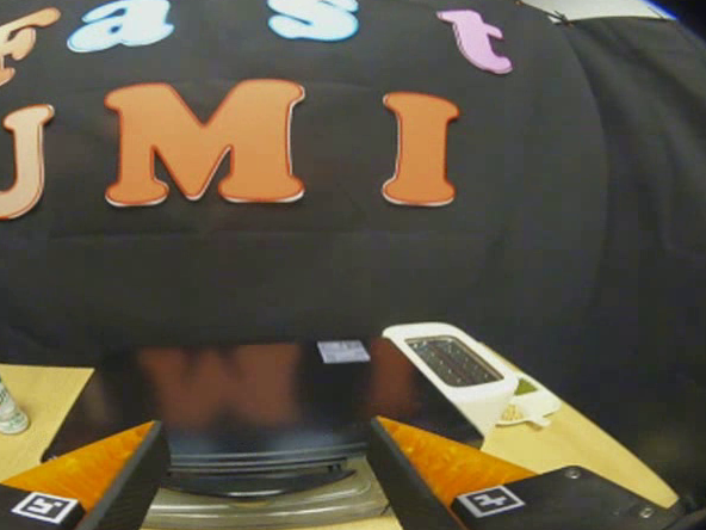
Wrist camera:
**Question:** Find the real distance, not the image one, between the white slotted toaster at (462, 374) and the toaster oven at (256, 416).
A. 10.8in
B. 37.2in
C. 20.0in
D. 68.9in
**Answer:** A

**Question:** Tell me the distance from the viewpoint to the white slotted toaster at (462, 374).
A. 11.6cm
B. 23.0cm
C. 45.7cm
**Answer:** C

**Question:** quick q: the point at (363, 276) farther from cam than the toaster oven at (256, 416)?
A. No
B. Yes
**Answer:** B

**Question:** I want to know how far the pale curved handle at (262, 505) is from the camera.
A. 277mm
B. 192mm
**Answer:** A

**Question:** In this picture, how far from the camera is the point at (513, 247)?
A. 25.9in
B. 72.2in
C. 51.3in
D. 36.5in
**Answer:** D

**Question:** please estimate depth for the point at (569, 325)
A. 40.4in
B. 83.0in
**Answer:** A

